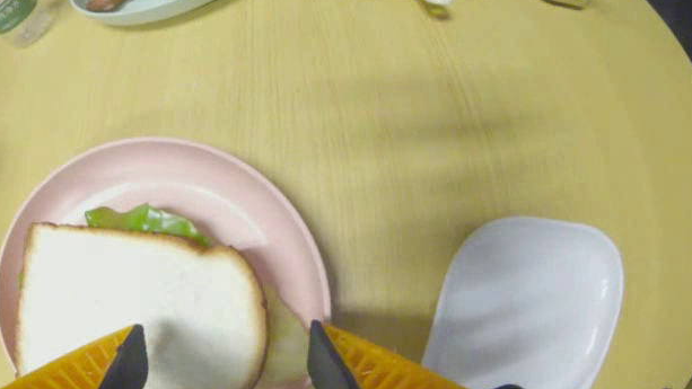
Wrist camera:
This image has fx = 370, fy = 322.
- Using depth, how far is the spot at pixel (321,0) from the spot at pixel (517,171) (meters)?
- 0.218 meters
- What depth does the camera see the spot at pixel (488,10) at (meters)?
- 0.282 meters
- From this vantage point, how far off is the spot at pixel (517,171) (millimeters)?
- 227 millimeters
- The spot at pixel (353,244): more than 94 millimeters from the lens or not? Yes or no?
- Yes
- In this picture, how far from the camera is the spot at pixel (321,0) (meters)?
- 0.276 meters
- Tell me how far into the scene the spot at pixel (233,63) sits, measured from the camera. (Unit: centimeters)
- 24.8 centimeters
